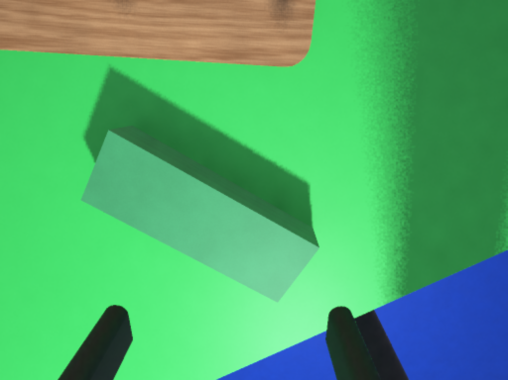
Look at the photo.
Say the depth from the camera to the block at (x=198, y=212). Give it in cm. 19.1 cm
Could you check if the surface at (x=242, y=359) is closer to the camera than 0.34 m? Yep
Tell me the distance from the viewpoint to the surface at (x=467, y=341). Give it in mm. 1344 mm
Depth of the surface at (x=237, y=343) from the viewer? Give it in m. 0.267 m
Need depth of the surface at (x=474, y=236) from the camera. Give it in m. 0.219 m
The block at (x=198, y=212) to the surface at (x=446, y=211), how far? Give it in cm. 18.8 cm
